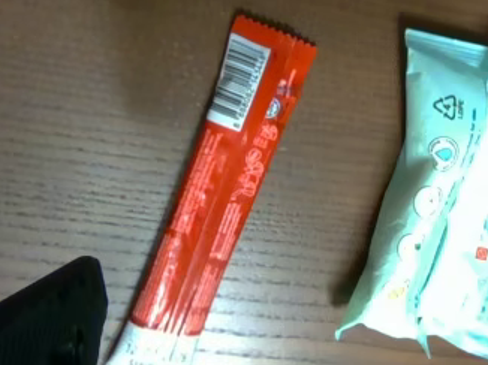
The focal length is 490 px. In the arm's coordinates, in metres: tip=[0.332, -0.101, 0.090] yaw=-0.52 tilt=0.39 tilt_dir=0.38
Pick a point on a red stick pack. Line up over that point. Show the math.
Red stick pack: at (228, 196)
Going straight down, the gripper lands at: (241, 166)
Offset right in the image ≈ -0.005 m
Offset up in the image ≈ -0.011 m
Image right, in the arm's axes = (cos(yaw), sin(yaw)) = (cos(-0.52), sin(-0.52)) = (0.868, -0.497)
Image up, in the arm's axes = (-sin(yaw), cos(yaw)) = (0.497, 0.868)
Move = offset right * image right + offset up * image up = -0.005 * (0.868, -0.497) + (-0.011) * (0.497, 0.868) = (-0.010, -0.007) m
New position = tip + move = (0.332, -0.101) + (-0.010, -0.007) = (0.322, -0.108) m
Distance to move = sqrt((-0.010)^2 + (-0.007)^2) = 0.012 m
Lined up before moving (within 0.02 m)? 0.012 < 0.02, so yes
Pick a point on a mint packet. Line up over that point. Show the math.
Mint packet: at (466, 204)
Going straight down, the gripper lands at: (241, 166)
Offset right in the image ≈ 0.086 m
Offset up in the image ≈ -0.015 m
Image right, in the arm's axes = (cos(yaw), sin(yaw)) = (cos(-0.52), sin(-0.52)) = (0.868, -0.497)
Image up, in the arm's axes = (-sin(yaw), cos(yaw)) = (0.497, 0.868)
Move = offset right * image right + offset up * image up = 0.086 * (0.868, -0.497) + (-0.015) * (0.497, 0.868) = (0.067, -0.056) m
New position = tip + move = (0.332, -0.101) + (0.067, -0.056) = (0.399, -0.157) m
Distance to move = sqrt(0.067^2 + (-0.056)^2) = 0.087 m
Lined up before moving (within 0.02 m)? 0.087 >= 0.02, so no
